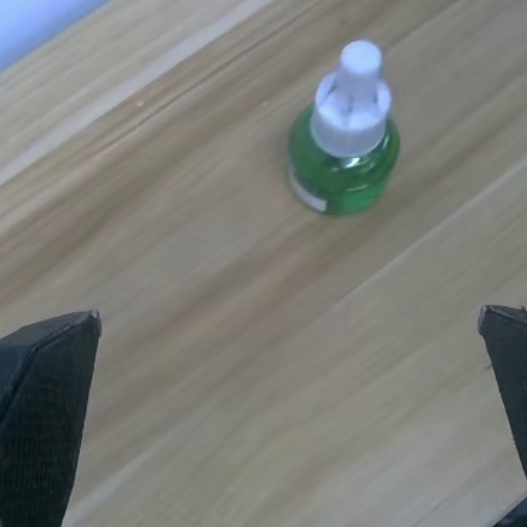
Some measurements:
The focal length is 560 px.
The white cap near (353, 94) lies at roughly 18 centimetres from the camera.
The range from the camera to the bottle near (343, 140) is 20 centimetres.
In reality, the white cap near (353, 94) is 3 centimetres wide.
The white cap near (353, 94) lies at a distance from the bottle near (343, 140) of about 2 centimetres.
